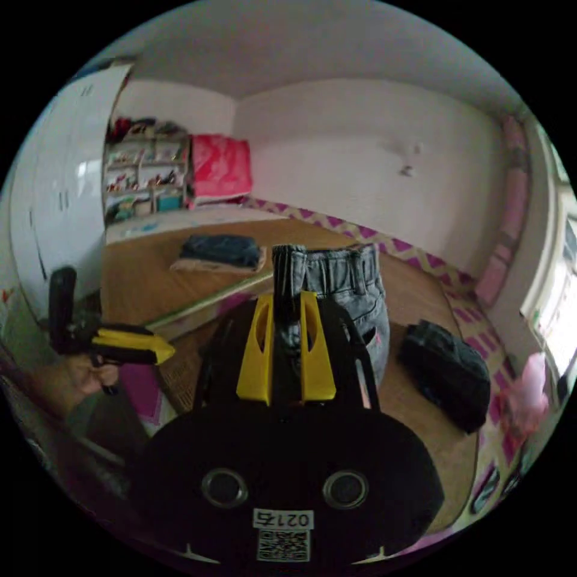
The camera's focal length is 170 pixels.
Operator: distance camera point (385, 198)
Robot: Approximately 1489 millimetres.
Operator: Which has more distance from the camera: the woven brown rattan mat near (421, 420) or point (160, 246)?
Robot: Point (160, 246).
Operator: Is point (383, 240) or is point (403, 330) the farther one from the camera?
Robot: Point (383, 240).
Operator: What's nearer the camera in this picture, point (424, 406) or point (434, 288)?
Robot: Point (424, 406).
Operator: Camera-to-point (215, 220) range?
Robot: Approximately 1505 millimetres.
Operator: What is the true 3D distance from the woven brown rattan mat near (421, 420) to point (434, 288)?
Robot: Approximately 1252 millimetres.
